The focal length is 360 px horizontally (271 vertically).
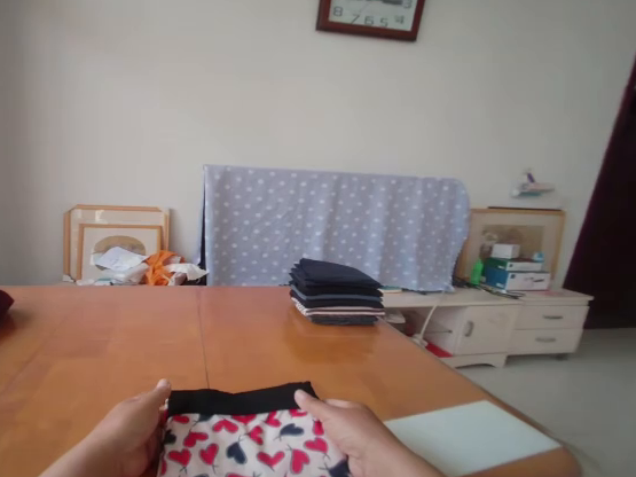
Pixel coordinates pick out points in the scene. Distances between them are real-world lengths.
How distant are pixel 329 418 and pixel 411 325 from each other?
6.799 ft

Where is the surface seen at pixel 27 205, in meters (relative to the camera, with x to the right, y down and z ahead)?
(-1.381, -0.211, 1.480)

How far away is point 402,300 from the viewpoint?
1.914 metres

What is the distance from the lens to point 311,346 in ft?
2.485

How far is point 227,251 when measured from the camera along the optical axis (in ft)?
5.301

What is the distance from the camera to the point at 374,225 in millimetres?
1899

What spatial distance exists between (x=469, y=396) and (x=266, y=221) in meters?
1.203

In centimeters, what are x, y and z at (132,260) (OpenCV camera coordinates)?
(-87.7, 13.9, 157.2)

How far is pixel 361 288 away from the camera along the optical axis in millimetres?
881

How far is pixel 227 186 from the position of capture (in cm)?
153.2

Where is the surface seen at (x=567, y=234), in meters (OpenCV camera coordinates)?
(1.518, -0.029, 2.761)

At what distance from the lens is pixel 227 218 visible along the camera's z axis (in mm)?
1586

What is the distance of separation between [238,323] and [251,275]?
904mm

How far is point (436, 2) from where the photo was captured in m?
1.902

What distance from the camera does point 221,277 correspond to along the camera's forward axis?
1675mm
